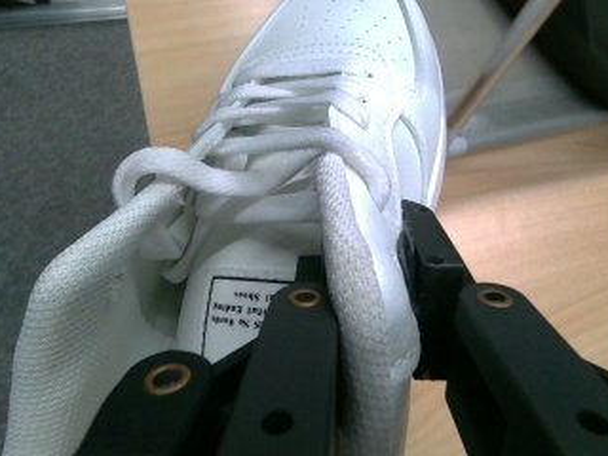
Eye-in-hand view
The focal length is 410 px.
Q: Estimate the real-world distance between the spot at pixel (475,265) and the spot at pixel (190,198). A rough figure will do. Tell me briefly.
A: 181 mm
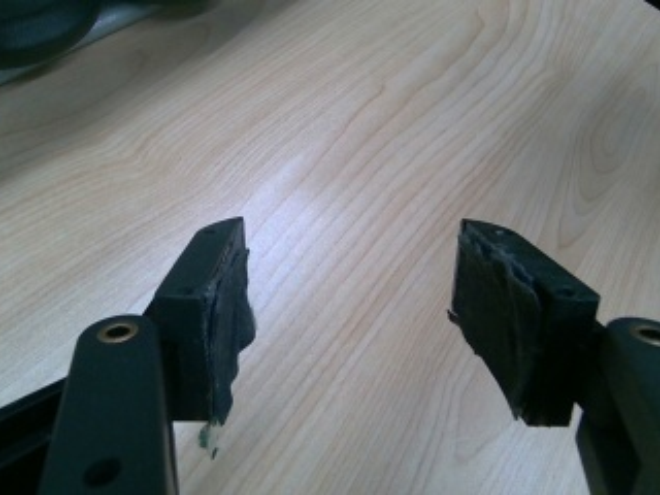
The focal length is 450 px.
Q: Estimate the real-world distance between the spot at pixel (318,139) and the spot at pixel (122,73). A rough figure will do. Tell me briefly.
A: 98 mm
